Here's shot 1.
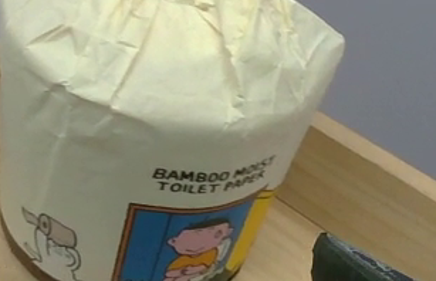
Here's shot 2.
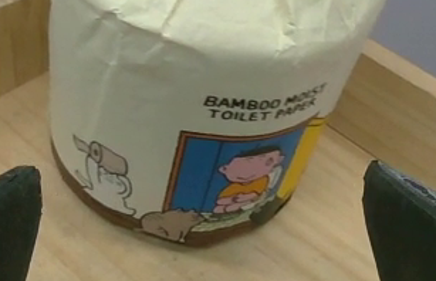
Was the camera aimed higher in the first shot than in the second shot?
yes

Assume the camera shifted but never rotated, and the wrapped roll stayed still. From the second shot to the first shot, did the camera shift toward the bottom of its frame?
no

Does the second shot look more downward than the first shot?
yes

